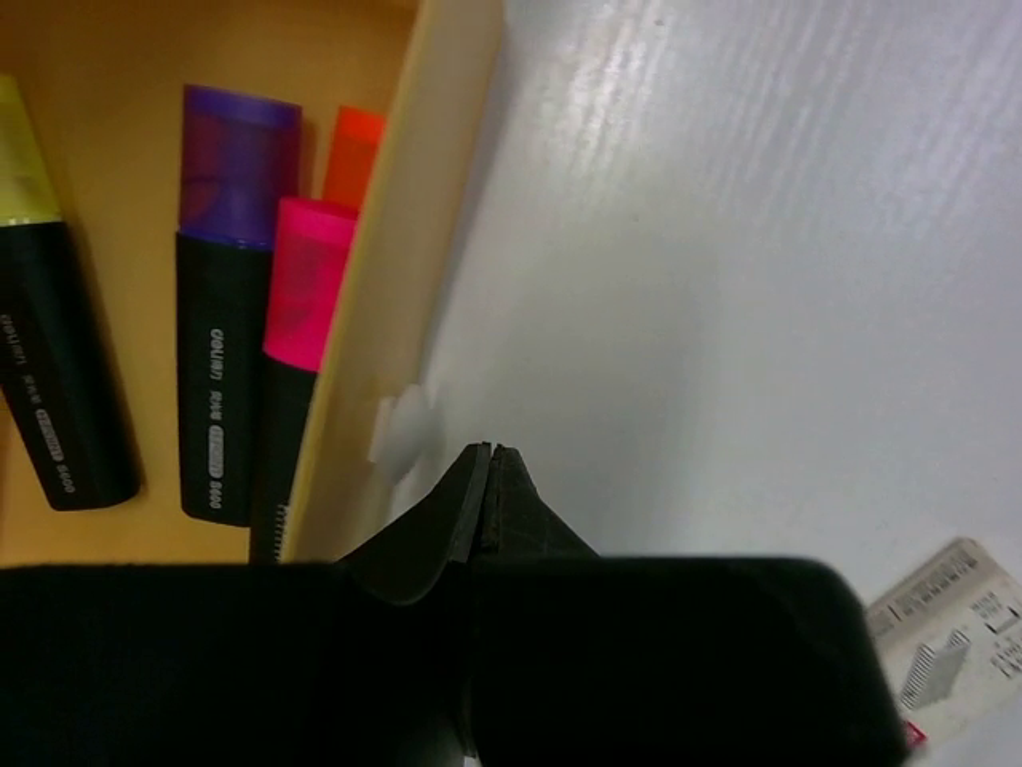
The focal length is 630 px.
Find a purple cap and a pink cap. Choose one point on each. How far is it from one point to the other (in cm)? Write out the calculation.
Purple cap: at (240, 147), depth ~ 13.5 cm
Pink cap: at (313, 230), depth ~ 12.7 cm
Offset across the image ~ 2.7 cm
Depth offset = 13.5 - 12.7 = 0.8 cm
Total distance = sqrt(offset across the image**2 + depth offset**2) = sqrt(2.7**2 + 0.8**2) = 2.8 cm
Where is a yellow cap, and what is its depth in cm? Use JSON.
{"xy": [26, 190], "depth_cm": 14.3}
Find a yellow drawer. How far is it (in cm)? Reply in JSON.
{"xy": [101, 67], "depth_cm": 14.8}
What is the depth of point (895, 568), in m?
0.160
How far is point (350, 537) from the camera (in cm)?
13.8
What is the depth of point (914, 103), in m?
0.134
